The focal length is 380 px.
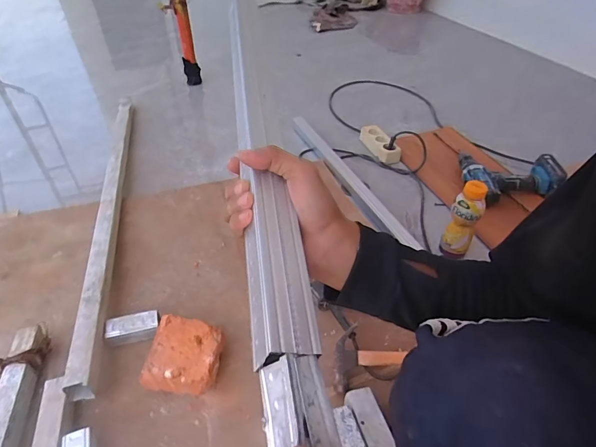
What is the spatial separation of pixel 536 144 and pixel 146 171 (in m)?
1.273

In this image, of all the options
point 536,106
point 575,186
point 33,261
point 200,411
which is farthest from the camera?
point 536,106

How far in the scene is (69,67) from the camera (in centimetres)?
172.0

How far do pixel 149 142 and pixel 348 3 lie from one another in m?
1.758

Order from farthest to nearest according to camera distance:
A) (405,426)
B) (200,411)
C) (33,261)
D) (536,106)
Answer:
(536,106), (33,261), (200,411), (405,426)

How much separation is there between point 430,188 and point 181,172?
2.215ft

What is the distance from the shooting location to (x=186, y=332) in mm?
619

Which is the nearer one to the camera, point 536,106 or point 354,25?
point 536,106

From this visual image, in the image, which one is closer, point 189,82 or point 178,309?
point 178,309

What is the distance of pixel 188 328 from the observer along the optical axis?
2.046 ft

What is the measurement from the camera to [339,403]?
22.89 inches

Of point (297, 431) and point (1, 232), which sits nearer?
point (297, 431)

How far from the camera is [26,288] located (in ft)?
2.422

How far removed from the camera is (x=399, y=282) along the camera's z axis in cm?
31.4

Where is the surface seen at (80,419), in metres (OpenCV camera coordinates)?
(-0.324, 0.292, 0.567)

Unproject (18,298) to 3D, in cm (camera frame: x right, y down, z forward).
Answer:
(-52.7, 14.2, 71.9)

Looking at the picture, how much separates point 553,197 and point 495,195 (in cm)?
64.8

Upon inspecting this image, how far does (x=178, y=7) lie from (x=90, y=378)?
127.5cm

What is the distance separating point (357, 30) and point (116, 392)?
2157mm

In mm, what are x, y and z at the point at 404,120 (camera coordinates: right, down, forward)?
(356, -344, 1269)

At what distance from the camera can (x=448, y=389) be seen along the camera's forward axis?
0.210 meters

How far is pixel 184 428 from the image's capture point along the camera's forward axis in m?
0.560

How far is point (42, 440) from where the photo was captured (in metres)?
0.511
